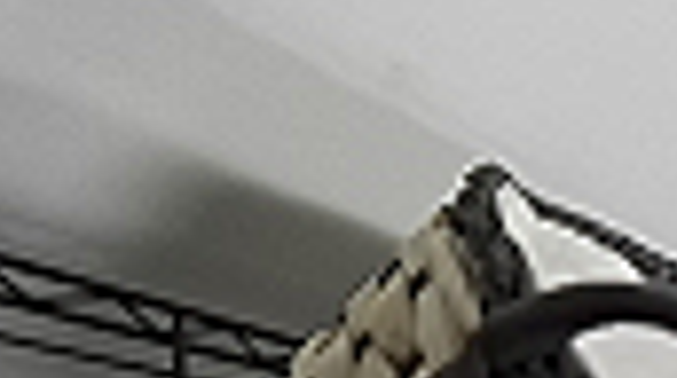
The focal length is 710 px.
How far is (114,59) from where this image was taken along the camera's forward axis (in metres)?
0.323

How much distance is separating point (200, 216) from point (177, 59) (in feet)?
0.306

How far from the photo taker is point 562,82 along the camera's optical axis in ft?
1.241

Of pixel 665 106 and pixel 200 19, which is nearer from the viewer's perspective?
pixel 200 19

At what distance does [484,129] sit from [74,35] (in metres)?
0.209

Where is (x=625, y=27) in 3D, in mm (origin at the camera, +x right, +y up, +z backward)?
(156, 87, -363)

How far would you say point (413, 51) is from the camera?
349 mm

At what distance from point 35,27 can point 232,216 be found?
136 millimetres

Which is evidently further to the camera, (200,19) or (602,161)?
(602,161)

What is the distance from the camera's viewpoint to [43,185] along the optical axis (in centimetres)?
35.7

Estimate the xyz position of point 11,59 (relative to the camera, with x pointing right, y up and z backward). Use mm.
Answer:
(-137, 56, -314)

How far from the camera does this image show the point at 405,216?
1.365 ft

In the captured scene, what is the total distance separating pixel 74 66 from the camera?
322mm

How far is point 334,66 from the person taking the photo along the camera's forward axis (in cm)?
34.7

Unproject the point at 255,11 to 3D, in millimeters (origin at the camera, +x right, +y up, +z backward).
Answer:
(-37, 81, -323)

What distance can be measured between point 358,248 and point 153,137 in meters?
0.137

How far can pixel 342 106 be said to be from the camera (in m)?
0.362

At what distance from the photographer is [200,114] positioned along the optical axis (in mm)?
349

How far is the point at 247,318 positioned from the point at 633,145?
25.7 cm

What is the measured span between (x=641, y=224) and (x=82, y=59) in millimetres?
356
